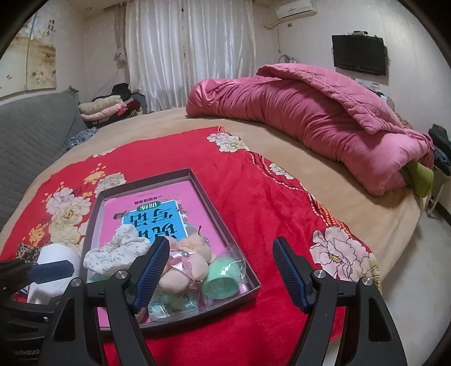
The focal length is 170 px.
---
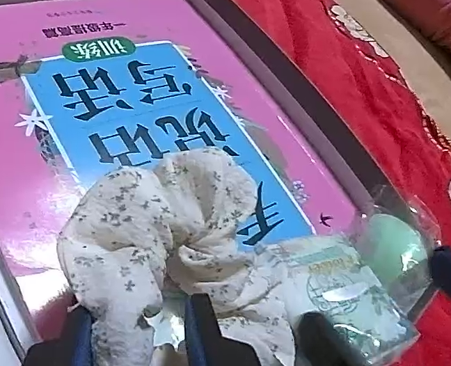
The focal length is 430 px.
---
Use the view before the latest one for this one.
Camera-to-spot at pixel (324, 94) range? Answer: 43.3 centimetres
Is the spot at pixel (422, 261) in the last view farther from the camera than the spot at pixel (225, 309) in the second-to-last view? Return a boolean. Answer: true
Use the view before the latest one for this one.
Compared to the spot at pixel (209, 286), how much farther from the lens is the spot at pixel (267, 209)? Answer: 14.3 centimetres
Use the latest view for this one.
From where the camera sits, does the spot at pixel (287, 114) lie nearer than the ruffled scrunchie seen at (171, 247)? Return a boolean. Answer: false
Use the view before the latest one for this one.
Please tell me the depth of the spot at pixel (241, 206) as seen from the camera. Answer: 30.7 centimetres
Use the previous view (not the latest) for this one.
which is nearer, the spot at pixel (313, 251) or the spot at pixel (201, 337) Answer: the spot at pixel (201, 337)
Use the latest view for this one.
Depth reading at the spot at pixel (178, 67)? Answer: 27.7 centimetres
